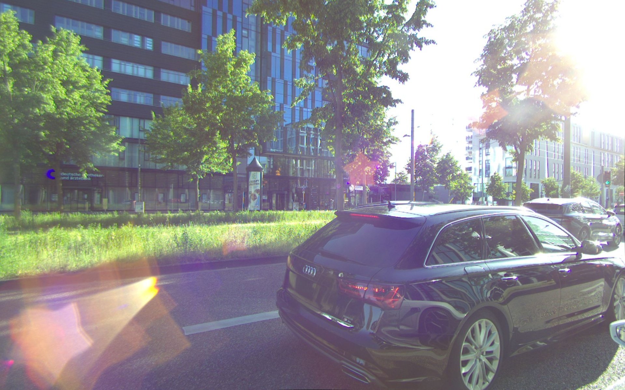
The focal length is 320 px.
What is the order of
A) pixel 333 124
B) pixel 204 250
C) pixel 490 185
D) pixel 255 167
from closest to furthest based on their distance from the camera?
pixel 204 250 → pixel 333 124 → pixel 255 167 → pixel 490 185

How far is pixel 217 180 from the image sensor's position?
1708 inches

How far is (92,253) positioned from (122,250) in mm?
693

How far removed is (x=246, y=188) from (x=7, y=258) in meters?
24.7

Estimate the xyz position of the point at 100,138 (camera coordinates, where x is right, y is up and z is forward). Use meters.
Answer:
(-16.69, 4.40, 24.91)

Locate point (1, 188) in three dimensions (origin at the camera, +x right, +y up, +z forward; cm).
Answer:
(-3210, 88, 3280)

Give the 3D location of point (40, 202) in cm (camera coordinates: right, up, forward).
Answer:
(-2965, -58, 3464)

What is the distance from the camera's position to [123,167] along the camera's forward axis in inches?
1498

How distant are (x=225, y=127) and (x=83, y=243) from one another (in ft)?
40.6

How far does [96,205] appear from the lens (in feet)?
138

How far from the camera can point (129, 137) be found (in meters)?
38.2

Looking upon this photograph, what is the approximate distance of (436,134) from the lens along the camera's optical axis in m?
44.3

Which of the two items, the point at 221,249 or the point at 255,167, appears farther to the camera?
the point at 255,167

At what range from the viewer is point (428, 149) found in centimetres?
4488

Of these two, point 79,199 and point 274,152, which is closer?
point 79,199

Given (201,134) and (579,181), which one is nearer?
(201,134)

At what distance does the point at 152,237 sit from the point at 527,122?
14.2 m

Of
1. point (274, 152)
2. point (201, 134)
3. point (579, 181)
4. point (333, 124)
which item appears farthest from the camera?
point (579, 181)

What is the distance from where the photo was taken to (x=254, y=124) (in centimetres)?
1918

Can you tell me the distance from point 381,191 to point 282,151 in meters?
15.2

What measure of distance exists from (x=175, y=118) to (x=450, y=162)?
24.5 meters

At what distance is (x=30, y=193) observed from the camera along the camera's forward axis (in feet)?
120

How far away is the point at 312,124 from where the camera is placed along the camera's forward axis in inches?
378
